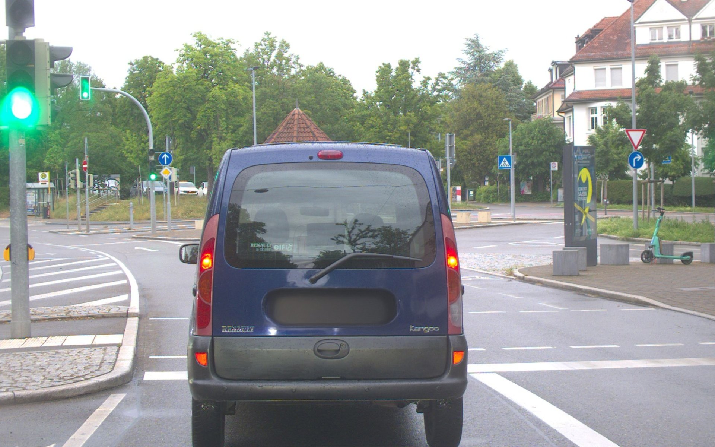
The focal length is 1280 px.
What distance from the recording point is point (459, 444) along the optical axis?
282 inches

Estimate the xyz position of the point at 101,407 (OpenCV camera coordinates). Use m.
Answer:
(-1.88, 1.39, 9.46)

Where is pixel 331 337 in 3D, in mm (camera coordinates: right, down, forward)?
(-129, 645, 7000)

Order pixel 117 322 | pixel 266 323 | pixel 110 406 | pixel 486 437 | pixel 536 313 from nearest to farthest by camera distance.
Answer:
pixel 266 323 → pixel 486 437 → pixel 110 406 → pixel 117 322 → pixel 536 313

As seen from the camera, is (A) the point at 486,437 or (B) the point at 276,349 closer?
(B) the point at 276,349

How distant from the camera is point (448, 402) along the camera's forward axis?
704cm

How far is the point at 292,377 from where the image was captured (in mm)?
6984

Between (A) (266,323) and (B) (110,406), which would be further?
(B) (110,406)

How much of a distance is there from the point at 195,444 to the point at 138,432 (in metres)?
1.41

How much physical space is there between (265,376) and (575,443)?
2.16 meters

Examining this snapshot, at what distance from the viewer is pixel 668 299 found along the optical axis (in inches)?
712

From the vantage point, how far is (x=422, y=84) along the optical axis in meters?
79.0

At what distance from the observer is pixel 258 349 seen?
22.9 ft

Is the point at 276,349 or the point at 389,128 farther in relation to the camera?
the point at 389,128

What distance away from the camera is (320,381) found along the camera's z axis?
276 inches

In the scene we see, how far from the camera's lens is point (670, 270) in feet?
80.4

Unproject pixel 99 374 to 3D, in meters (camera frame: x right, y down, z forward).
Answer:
(-2.06, 1.25, 10.33)

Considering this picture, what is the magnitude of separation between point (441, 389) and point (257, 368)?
1046 millimetres

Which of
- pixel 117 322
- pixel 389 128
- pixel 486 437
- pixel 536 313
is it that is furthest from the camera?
pixel 389 128

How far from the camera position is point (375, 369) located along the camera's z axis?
22.9ft

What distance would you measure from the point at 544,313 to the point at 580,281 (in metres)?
4.81

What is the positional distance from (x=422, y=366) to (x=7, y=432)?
3116 millimetres

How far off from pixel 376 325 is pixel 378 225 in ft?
1.82
